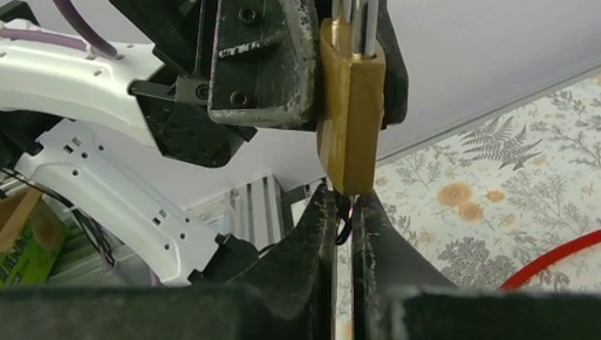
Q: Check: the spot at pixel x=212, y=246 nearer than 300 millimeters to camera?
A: No
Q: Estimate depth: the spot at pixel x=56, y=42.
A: 39.3 centimeters
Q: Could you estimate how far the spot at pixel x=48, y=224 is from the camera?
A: 95.2 centimeters
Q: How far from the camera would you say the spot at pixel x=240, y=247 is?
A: 55.7 centimeters
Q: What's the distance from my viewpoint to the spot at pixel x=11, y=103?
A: 42.1 centimeters
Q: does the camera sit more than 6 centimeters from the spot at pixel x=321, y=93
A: Yes
